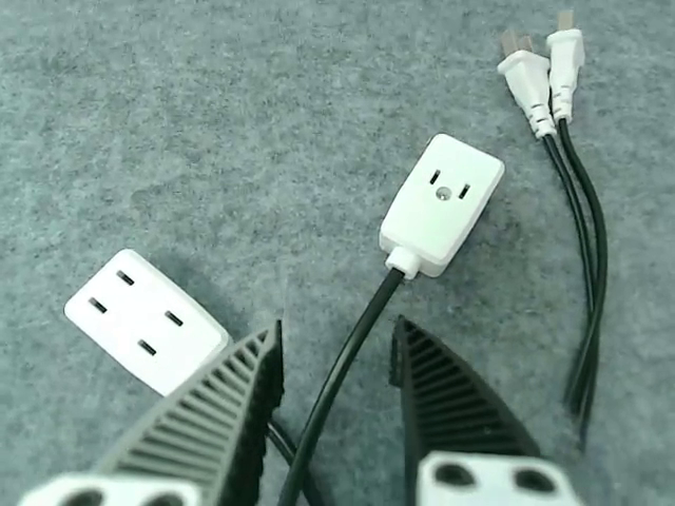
Prompt: Estimate, in the real 3D scene, the distance from the surface at column 517, row 366 to the surface at column 471, row 187. Give it in millimetres.
Response: 60 millimeters

Prompt: From where this photo was taken, how far away is the surface at column 517, row 366? Give it in millimetres.
Response: 156 millimeters

Prompt: What's the depth to the surface at column 345, row 35? Give it in millimetres.
Response: 182 millimeters

